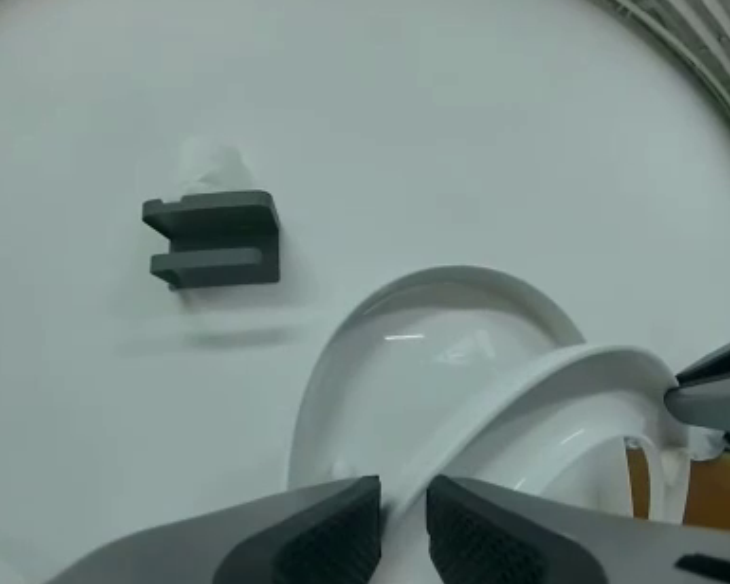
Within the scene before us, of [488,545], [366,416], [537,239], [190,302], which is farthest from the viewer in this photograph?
[537,239]

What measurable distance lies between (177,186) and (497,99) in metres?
0.64

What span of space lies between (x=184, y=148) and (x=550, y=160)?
68.4cm

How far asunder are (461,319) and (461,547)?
22.5 cm

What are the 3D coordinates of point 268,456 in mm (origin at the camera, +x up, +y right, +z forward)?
(-238, -151, 376)

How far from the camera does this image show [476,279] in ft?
0.87

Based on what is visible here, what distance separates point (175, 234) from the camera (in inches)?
15.33

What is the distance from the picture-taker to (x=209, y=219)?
0.36 m

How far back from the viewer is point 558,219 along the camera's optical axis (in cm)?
52.1

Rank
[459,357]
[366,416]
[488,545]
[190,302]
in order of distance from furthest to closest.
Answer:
[190,302] > [459,357] > [366,416] > [488,545]

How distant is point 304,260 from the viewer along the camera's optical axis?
43.4 cm

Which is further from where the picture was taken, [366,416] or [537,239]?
[537,239]

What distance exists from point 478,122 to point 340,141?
28.9 centimetres

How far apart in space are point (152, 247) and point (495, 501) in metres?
0.52

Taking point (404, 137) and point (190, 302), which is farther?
point (404, 137)

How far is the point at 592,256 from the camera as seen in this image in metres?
0.52

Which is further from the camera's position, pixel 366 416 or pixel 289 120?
pixel 289 120

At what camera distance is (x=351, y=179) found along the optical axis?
0.47 metres

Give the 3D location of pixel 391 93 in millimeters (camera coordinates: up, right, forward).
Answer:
(383, 41, 508)

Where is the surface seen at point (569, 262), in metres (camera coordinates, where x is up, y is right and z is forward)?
(0.075, 0.419, 0.508)

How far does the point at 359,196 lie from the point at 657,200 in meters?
0.90

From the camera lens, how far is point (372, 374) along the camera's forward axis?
9.35 inches

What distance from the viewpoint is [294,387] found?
39.8cm
